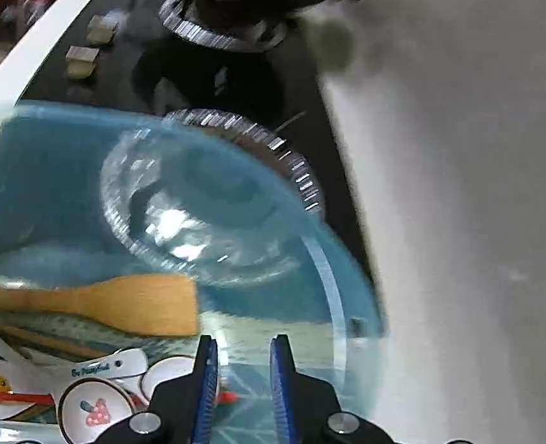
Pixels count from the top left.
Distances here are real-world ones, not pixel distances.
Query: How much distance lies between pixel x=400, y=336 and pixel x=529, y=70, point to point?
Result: 11.7 inches
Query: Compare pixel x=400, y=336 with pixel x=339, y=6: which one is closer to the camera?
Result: pixel x=400, y=336
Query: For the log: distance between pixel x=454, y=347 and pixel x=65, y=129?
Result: 15.4 inches
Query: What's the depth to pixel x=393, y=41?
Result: 22.0 inches
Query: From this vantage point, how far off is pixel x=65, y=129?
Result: 9.5 inches
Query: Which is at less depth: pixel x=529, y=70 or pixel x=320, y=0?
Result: pixel x=529, y=70
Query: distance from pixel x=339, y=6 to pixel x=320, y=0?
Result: 10.7 inches
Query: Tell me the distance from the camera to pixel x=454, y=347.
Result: 13.8 inches
